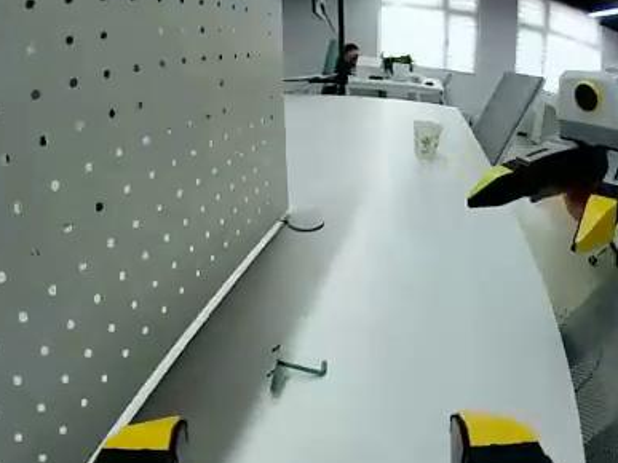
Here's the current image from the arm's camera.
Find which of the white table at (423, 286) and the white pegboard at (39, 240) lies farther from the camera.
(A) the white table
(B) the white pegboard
A
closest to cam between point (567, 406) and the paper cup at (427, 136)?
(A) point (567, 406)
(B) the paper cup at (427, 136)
A
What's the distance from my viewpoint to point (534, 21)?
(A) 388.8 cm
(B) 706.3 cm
A
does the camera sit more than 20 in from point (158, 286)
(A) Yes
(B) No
B
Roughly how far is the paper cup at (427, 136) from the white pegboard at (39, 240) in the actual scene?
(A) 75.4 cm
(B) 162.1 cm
A
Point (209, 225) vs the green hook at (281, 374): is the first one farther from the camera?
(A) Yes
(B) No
A
